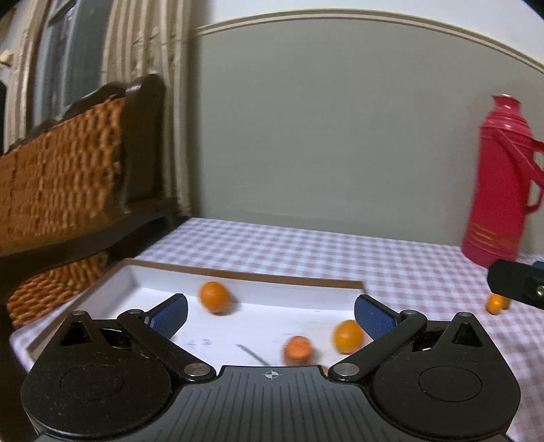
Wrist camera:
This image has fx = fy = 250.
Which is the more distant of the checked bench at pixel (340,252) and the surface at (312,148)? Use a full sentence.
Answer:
Comparing how far the checked bench at pixel (340,252) and the surface at (312,148) are from the camera, the farther is the surface at (312,148).
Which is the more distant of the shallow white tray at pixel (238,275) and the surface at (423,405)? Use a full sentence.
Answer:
Comparing how far the shallow white tray at pixel (238,275) and the surface at (423,405) are from the camera, the farther is the shallow white tray at pixel (238,275).
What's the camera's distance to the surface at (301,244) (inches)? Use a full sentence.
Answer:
In this image, the depth of the surface at (301,244) is roughly 20.1in.
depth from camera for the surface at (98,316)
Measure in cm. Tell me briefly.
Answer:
From the lens, the surface at (98,316) is about 25.4cm away.
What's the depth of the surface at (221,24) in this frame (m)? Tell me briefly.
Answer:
The surface at (221,24) sits 0.503m from the camera.
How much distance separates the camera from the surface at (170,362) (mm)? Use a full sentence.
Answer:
Along the camera's viewing axis, the surface at (170,362) is 63mm out.
